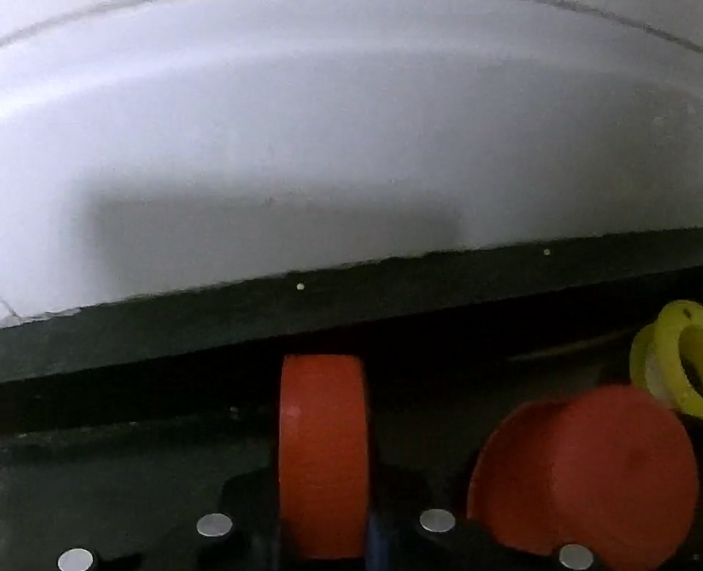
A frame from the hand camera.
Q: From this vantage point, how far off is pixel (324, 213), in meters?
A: That's 0.101 meters.
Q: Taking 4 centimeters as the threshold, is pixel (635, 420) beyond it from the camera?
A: yes
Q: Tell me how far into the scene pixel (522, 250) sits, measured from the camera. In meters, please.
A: 0.127 meters.
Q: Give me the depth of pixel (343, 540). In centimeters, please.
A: Around 8.2 centimeters.
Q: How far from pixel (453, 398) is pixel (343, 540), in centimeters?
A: ~7.0 centimeters
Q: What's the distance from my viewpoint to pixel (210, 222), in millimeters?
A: Depth: 94 millimeters.
